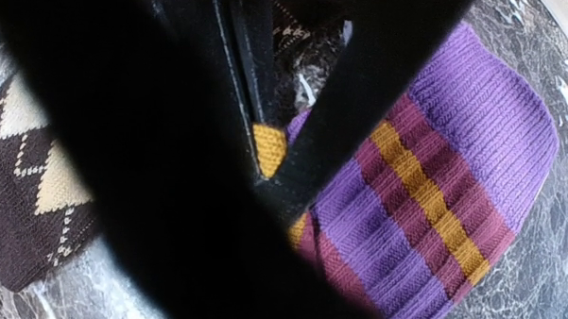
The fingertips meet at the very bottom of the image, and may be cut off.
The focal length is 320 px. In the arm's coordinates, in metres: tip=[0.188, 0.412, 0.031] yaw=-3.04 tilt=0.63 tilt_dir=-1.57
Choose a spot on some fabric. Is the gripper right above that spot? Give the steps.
Fabric: pixel (26, 202)
Going straight down, the gripper lands at: (256, 294)
Gap right in the picture: about -0.079 m
Gap up in the picture: about 0.029 m
Picture right, in the arm's axes = (cos(yaw), sin(yaw)) = (cos(-3.04), sin(-3.04)) = (-0.995, -0.101)
Picture up, in the arm's axes = (-sin(yaw), cos(yaw)) = (0.101, -0.995)
Move = gap right * picture right + gap up * picture up = -0.079 * (-0.995, -0.101) + 0.029 * (0.101, -0.995) = (0.082, -0.021) m
Target = tip + move = (0.188, 0.412) + (0.082, -0.021) = (0.270, 0.391) m
Distance to move = sqrt(0.082^2 + (-0.021)^2) = 0.085 m
Lined up (within 0.02 m)? 0.085 >= 0.02, so no
